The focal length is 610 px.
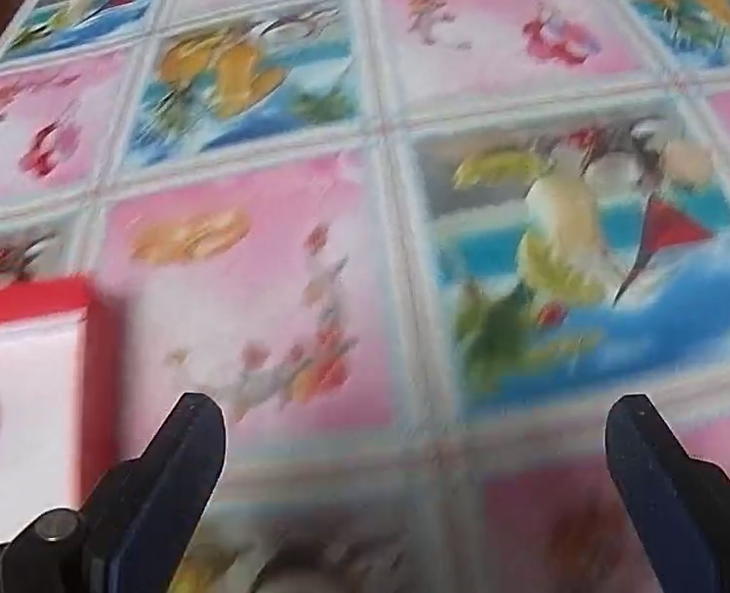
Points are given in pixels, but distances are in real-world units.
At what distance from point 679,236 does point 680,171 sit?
35mm

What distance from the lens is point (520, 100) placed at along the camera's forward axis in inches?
10.45

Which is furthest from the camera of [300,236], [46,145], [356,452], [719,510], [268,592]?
[46,145]

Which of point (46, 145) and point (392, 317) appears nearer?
point (392, 317)

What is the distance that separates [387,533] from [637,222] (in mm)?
148

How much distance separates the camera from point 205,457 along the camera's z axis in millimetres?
104

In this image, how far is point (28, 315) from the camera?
0.730 feet

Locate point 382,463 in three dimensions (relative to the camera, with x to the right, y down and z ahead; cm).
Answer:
(0.5, 5.3, 18.7)

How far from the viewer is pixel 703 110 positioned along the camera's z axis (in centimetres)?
24.4

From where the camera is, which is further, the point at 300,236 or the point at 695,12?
the point at 695,12

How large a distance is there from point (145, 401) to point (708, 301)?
0.21 m

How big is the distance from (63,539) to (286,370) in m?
0.14

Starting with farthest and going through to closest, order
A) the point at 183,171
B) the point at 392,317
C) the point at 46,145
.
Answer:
the point at 46,145 → the point at 183,171 → the point at 392,317

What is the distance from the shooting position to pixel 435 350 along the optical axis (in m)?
0.21

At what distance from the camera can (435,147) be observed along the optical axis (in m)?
0.26

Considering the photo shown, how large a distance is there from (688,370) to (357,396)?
0.369ft

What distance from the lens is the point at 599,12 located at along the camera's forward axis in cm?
29.9

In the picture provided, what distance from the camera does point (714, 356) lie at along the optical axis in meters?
0.18

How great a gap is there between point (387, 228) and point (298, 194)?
44mm

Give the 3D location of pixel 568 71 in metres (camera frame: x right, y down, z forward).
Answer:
(0.100, -0.110, 0.272)

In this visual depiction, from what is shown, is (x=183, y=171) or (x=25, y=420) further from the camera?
(x=183, y=171)

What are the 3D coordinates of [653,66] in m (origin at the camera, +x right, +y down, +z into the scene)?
(0.146, -0.115, 0.266)

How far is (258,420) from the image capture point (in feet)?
0.67
